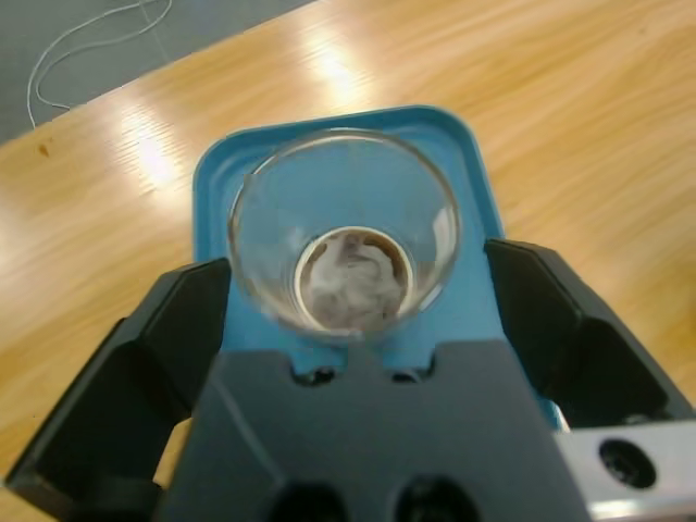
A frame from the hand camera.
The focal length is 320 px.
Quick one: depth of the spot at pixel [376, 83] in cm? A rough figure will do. 22 centimetres
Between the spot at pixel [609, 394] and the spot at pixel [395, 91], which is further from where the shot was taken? the spot at pixel [395, 91]
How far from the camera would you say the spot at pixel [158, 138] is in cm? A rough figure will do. 21 centimetres
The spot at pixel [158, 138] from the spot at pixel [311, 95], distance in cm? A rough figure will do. 11 centimetres
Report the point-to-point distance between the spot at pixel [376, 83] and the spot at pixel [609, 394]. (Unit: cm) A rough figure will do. 22 centimetres
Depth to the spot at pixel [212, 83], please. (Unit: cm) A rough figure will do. 23 centimetres
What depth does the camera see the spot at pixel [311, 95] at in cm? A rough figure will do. 22 centimetres
